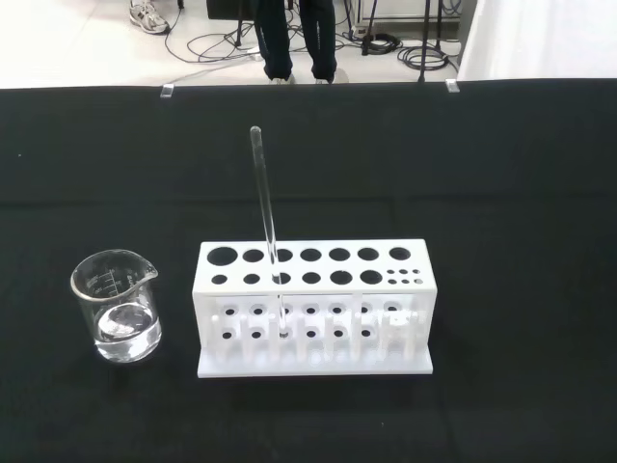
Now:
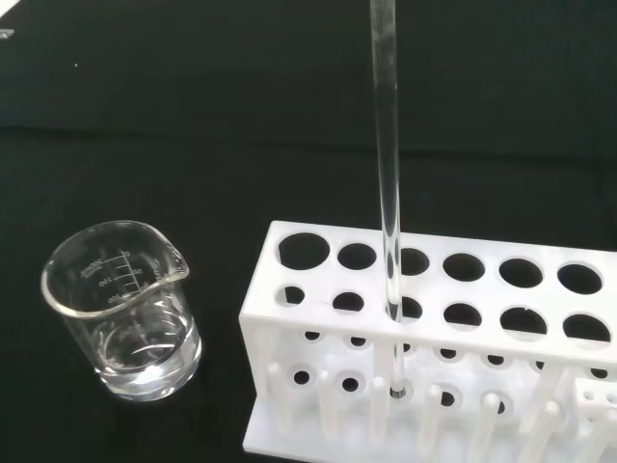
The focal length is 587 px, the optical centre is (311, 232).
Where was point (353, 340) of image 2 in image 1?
[255, 311]
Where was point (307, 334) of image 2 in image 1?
[227, 311]
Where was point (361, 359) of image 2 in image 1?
[261, 321]
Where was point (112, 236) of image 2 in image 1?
[109, 258]
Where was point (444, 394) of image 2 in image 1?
[310, 331]
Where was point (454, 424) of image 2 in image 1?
[316, 345]
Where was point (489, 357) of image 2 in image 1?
[333, 309]
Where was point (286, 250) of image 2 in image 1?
[213, 257]
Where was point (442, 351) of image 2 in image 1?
[308, 310]
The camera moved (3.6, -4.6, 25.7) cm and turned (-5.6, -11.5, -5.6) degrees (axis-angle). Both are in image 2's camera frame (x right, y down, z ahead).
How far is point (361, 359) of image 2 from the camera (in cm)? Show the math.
Match in image 1: (261, 321)
Lens distortion: small
Without the rotation = (261, 321) rotated by (5.6, 11.5, 5.6) degrees = (373, 264)
Shift in y = 264 - 359 = -95 px
Pixels from centre = 264 - 232 = 32 px
Depth = (focal length · move down - pixels from centre · move ahead) / shift = (587 · (-4.6) - 32 · 25.7) / (-95) = (-2700.2 - 822.4) / (-95) = -3522.6 / (-95) = 37.1 cm
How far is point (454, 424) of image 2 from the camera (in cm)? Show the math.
Match in image 1: (316, 345)
Lens distortion: small
Without the rotation = (316, 345) rotated by (5.6, 11.5, 5.6) degrees = (426, 294)
Shift in y = 294 - 424 = -130 px
Pixels from centre = 294 - 232 = 62 px
Depth = (focal length · move down - pixels from centre · move ahead) / shift = (587 · (-4.6) - 62 · 25.7) / (-130) = (-2700.2 - 1593.4) / (-130) = -4293.6 / (-130) = 33.0 cm
